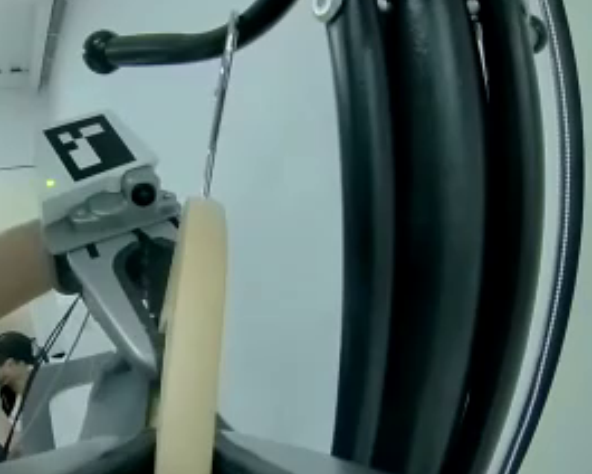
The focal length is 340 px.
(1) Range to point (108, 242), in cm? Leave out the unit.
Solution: 20.0
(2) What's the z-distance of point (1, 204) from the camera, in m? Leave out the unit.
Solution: 2.646
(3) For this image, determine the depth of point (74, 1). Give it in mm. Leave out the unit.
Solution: 1599
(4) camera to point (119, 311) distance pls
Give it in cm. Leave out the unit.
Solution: 17.1
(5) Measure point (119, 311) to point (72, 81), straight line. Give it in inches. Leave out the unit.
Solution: 98.7
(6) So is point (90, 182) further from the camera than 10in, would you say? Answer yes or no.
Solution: No.
